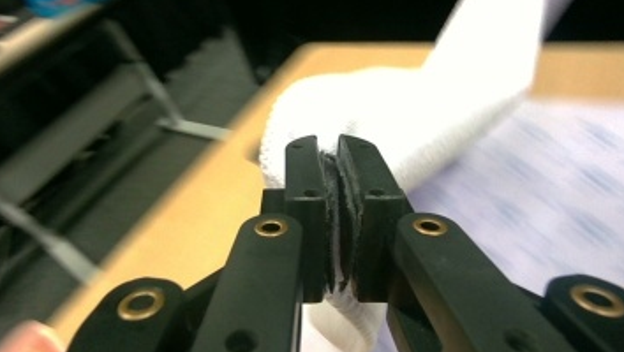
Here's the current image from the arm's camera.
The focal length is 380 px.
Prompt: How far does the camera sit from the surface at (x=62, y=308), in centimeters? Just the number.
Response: 131.2

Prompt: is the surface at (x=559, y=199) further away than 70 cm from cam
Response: no

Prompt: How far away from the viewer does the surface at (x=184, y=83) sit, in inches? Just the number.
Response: 85.4

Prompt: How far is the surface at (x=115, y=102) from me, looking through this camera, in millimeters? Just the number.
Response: 1610

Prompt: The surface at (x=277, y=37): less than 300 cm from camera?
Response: yes

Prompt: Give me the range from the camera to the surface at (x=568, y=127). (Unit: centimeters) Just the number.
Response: 37.8

